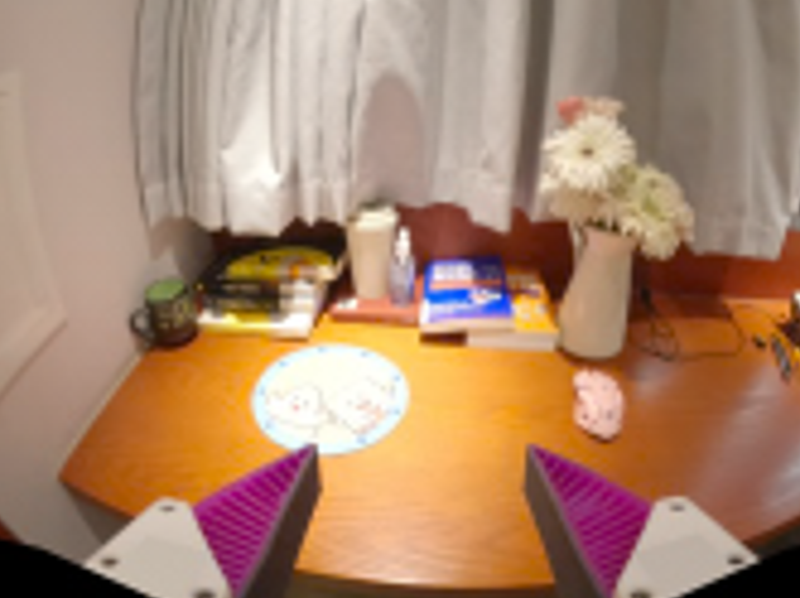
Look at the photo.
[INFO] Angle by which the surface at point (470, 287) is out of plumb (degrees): 84
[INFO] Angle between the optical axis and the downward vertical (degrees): 58
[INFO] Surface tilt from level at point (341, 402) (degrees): 1
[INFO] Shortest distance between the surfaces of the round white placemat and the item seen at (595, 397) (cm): 22.6
